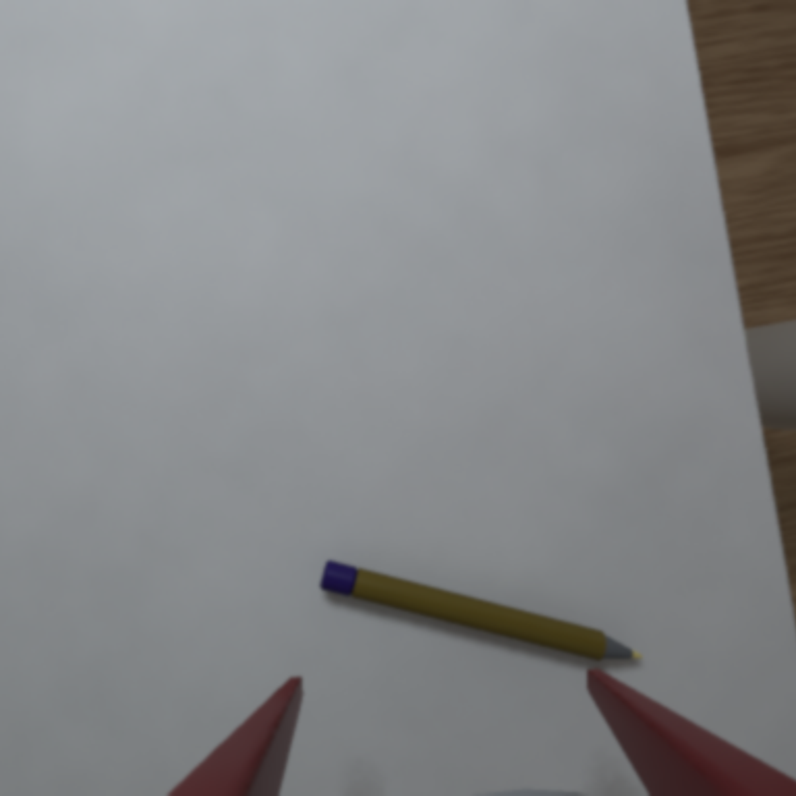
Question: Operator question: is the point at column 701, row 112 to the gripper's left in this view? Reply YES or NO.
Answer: NO

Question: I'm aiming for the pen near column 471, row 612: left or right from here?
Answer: Confirmed: right.

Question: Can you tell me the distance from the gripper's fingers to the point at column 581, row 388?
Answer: I'd put it at 10.6 centimetres.

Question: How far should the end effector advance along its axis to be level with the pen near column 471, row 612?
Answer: The pen near column 471, row 612 is 4.8 centimetres ahead.

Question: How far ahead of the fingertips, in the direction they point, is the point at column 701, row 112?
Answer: Roughly 5.2 centimetres.

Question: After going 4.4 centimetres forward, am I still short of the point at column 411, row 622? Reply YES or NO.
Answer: YES

